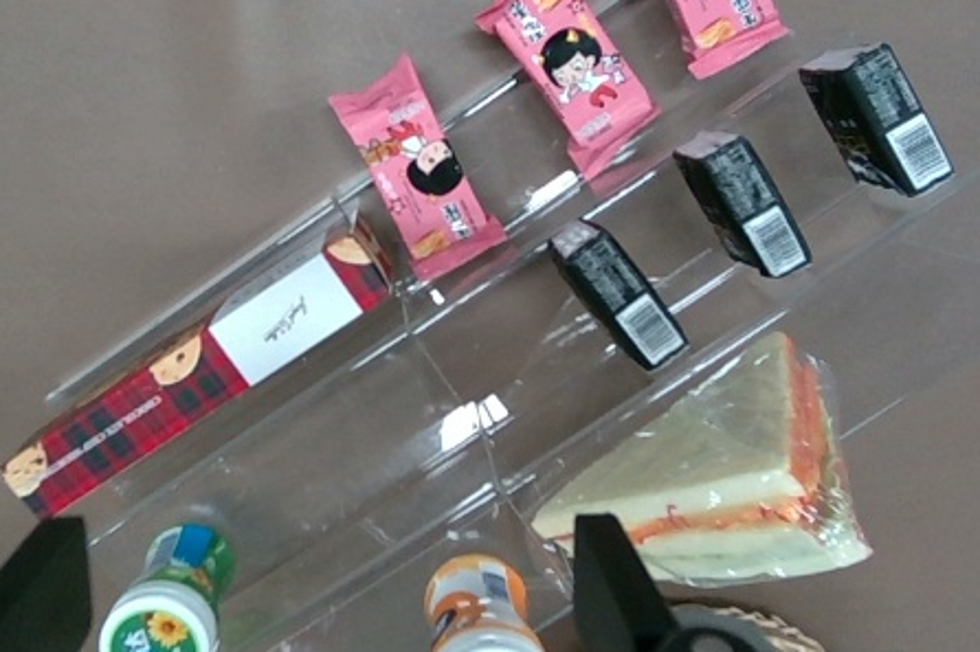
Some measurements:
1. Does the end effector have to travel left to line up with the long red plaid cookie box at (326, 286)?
Yes.
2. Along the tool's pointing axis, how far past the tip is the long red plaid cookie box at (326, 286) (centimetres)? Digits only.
29.3
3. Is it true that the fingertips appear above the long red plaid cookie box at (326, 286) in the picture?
No.
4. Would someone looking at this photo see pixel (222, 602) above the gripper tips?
No.
